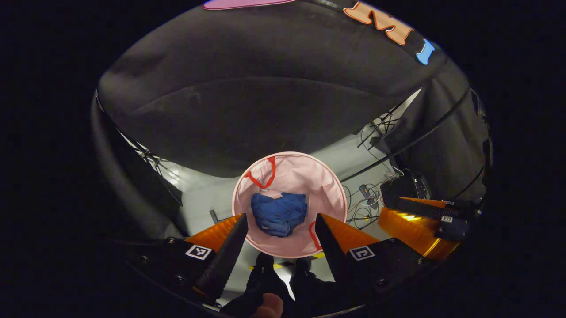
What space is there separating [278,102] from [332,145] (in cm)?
77.2

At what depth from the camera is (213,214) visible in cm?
72.7

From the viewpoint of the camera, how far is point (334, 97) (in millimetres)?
441

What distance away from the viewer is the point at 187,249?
6.1 cm

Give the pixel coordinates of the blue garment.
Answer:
(279, 213)

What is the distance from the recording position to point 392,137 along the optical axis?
3.362 feet

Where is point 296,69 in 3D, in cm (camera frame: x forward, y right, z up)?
(31.0, 3.7, 28.7)

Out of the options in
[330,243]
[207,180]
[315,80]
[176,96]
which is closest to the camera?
[330,243]

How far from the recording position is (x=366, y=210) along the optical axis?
91.2cm

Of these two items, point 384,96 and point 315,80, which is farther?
point 384,96

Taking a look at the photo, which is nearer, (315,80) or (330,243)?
(330,243)

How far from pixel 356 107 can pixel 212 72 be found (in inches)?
21.16

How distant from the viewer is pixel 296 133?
599 millimetres

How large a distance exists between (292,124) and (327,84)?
22.5 cm

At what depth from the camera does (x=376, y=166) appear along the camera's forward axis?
1.062 m

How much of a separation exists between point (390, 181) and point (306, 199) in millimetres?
788

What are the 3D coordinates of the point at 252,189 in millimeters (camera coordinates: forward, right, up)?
(487, -106, -112)

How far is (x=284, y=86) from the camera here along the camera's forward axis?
0.360 metres

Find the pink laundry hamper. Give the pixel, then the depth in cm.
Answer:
(329, 194), 48.5 cm

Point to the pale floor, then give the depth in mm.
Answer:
[208, 198], 784 mm
